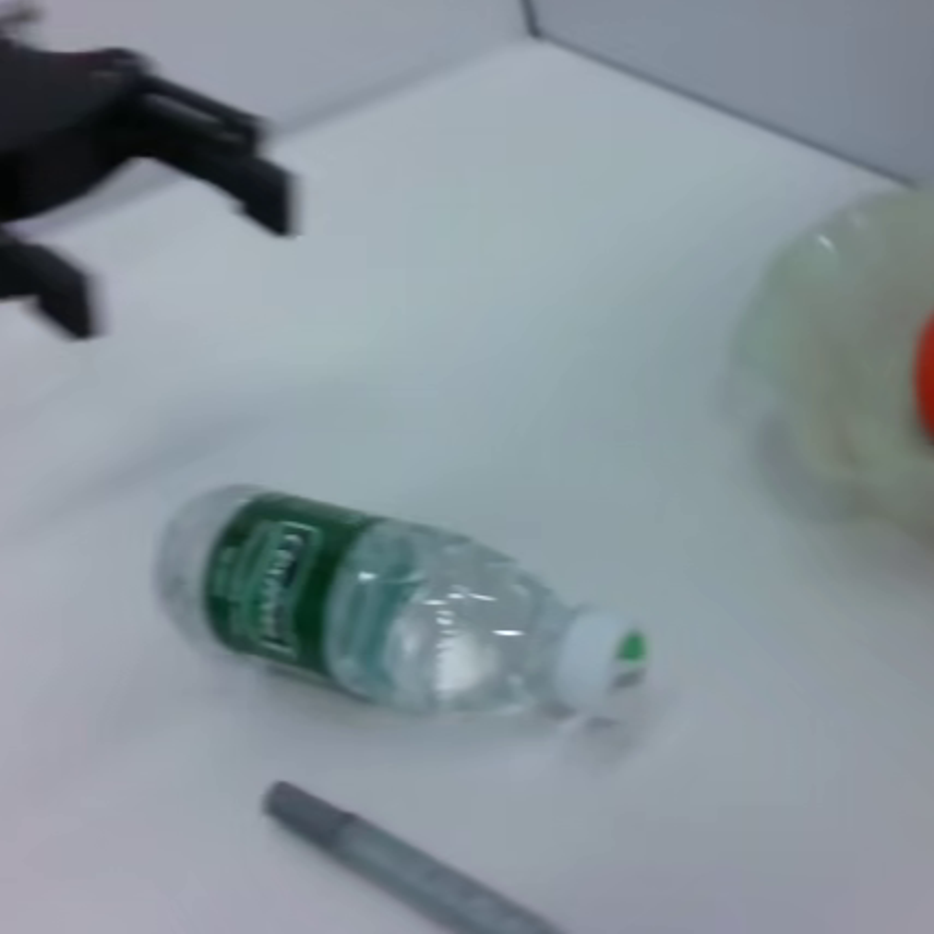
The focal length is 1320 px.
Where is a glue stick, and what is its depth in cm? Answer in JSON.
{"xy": [402, 873], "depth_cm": 38.7}
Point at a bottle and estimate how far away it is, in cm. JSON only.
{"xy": [389, 607], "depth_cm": 42.5}
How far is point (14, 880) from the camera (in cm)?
42.7
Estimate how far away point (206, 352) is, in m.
0.682
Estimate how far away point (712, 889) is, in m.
0.376
